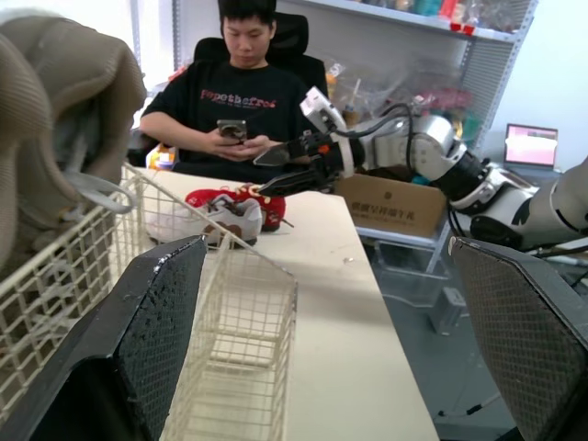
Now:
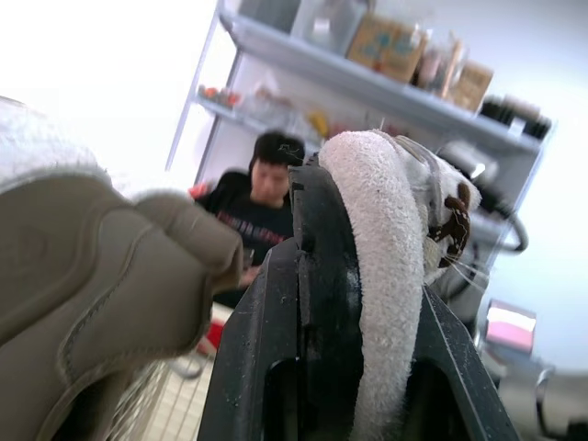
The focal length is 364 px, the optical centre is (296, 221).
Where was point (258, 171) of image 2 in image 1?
[229, 32]
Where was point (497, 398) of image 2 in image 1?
on the gripper
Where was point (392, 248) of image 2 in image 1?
moved
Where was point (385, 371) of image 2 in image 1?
out of view
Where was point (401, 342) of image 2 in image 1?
moved
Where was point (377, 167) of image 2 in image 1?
out of view
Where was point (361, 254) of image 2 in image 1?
out of view
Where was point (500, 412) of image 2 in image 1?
on the gripper
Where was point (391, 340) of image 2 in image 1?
moved
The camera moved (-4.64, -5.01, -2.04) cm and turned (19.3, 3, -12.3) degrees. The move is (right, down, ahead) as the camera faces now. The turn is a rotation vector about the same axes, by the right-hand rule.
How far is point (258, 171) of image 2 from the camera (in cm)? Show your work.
In image 1: (229, 32)
Lens distortion: small
With the camera's turn undone = (229, 32) rotated by (-19.3, -3, 12.3) degrees = (243, 157)
Disparity in x = 243 − 258 = -15 px
Pixels from centre = 243 − 296 = -53 px
Depth = (focal length × move right − pixels from centre × move ahead) / disparity = (364 × (-4.64) − (-53) × (-2.04)) / (-15) = (-1688.96 − 108.12) / (-15) = -1797.08 / (-15) = 119.8 cm
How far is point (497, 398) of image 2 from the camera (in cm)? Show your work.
In image 1: it moves with the camera, so can't triangulate
Estimated depth ≈ 5.5 cm
